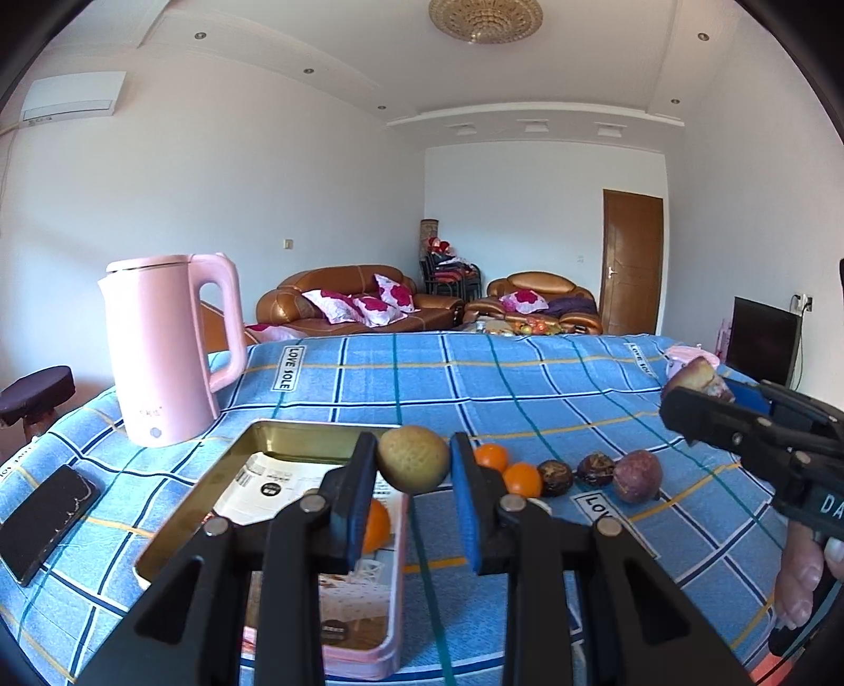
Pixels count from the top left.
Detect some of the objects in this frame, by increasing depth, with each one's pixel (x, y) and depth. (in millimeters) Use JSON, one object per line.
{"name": "small orange fruit", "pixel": [377, 532], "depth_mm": 182}
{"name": "small orange fruit", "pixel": [524, 479], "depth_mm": 230}
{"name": "dark wrinkled fruit", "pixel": [557, 477], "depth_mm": 242}
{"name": "dark wrinkled fruit", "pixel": [597, 469], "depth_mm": 246}
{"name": "small orange fruit", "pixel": [495, 456], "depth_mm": 264}
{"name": "pink electric kettle", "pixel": [165, 388], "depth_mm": 282}
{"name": "brown leather sofa", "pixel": [285, 305], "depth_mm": 2303}
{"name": "pink floral pillow", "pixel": [337, 308], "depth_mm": 2320}
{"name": "pink floral pillow", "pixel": [376, 313], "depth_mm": 2618}
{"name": "pink floral pillow", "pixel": [395, 294], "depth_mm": 3169}
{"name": "pink floral pillow", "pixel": [523, 301], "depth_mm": 3352}
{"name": "brown leather sofa", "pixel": [551, 286], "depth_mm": 3604}

